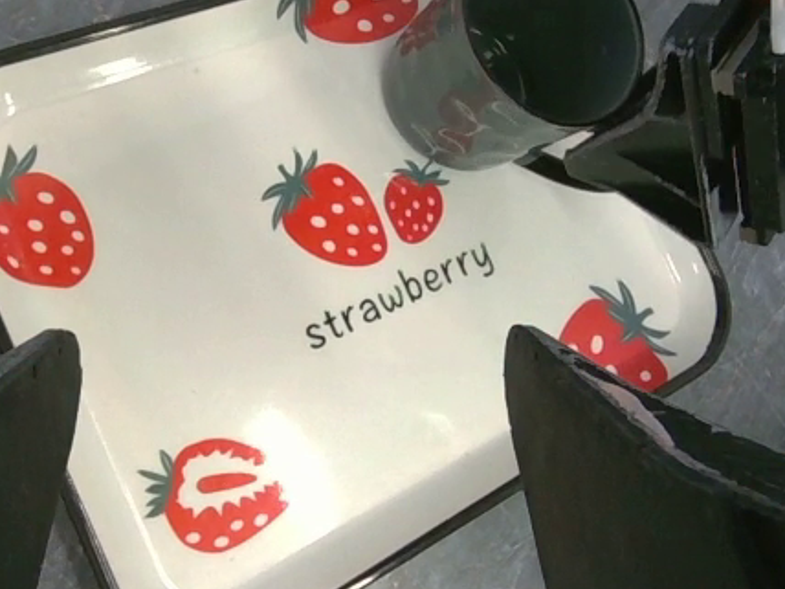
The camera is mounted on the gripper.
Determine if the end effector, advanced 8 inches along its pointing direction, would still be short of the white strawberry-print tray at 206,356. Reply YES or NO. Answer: NO
